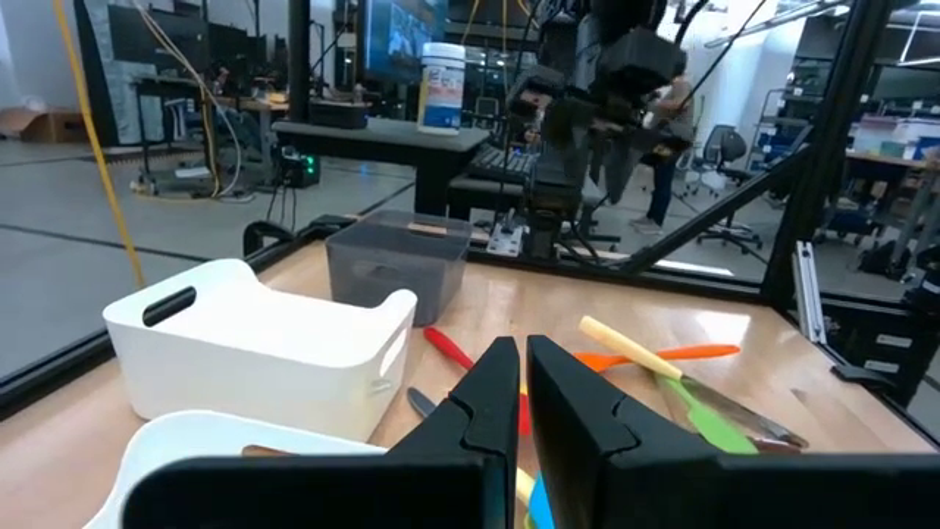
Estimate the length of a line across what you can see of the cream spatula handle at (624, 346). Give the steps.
Physical size ≈ 10.9 cm
Edges: (581, 321), (680, 378)
Apparent size = √((680 - 581)² + (378 - 321)²) = 114 px
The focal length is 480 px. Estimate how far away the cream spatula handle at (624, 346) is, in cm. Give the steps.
Distance = focal length × physical size / apparent size = 480 × 10.9 / 114 = 45.9 cm
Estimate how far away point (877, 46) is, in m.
0.59
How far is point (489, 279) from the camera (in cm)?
68.7
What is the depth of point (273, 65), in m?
4.38
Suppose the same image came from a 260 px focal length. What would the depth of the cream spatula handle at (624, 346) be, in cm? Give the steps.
Distance = focal length × physical size / apparent size = 260 × 10.9 / 114 = 24.9 cm
